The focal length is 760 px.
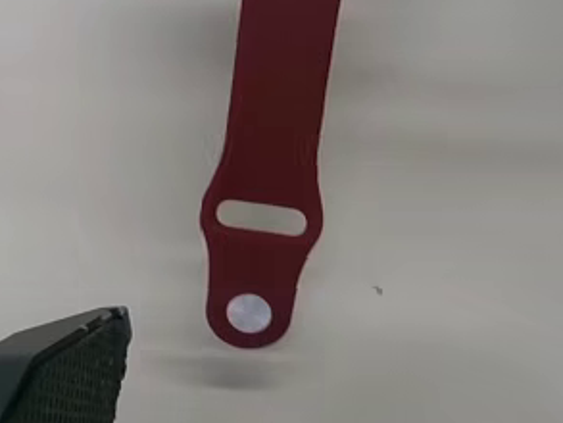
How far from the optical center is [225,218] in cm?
19.1

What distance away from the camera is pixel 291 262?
167 millimetres

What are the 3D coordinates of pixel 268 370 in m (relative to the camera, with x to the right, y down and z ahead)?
(-0.004, 0.038, 0.180)

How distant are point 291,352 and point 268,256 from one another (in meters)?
0.030

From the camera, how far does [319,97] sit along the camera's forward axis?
0.530 ft

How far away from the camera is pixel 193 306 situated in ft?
0.634

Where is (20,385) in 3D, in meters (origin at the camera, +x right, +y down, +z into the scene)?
(-0.025, 0.016, 0.069)

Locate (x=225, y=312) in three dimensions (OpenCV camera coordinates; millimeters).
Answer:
(-14, 23, 172)

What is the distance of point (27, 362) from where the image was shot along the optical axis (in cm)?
7.3

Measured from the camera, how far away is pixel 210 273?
16.8cm

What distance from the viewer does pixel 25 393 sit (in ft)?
0.226

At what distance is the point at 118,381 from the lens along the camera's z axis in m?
0.098

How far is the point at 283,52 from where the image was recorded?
161mm
